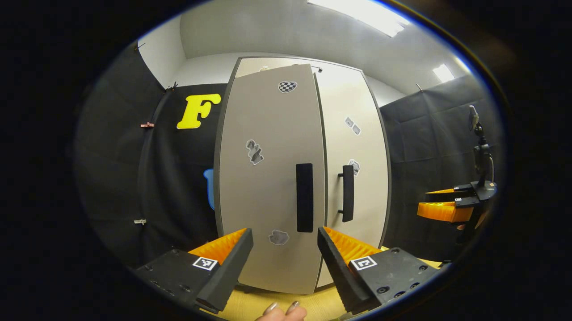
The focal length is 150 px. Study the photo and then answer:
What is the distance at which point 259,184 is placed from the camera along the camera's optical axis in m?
0.295

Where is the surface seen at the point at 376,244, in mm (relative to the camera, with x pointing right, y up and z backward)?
(294, -302, -315)

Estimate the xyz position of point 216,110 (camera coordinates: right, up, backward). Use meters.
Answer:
(-0.456, 0.392, -0.818)

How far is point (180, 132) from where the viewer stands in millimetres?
715

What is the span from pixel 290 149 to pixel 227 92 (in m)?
0.295

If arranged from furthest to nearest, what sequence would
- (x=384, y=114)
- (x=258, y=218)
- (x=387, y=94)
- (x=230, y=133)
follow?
(x=387, y=94) → (x=384, y=114) → (x=230, y=133) → (x=258, y=218)

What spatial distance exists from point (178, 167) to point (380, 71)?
7.740ft

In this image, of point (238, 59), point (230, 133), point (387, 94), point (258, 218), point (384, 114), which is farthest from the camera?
point (387, 94)

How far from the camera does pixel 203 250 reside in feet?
0.262

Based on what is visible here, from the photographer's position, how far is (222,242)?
0.102 meters

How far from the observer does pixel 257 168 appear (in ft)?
0.985

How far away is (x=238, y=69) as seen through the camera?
0.396 meters

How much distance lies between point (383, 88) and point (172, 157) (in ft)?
7.633

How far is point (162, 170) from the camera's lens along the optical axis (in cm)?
63.7

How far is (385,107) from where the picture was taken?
89.2 cm

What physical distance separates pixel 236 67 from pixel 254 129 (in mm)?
341

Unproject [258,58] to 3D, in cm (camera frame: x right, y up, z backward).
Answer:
(-10.6, 46.4, -41.3)

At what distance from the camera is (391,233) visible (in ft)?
2.486

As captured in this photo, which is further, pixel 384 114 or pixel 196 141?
pixel 384 114

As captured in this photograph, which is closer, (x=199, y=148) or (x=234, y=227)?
(x=234, y=227)

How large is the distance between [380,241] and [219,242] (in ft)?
1.580

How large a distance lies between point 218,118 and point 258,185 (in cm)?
75.1
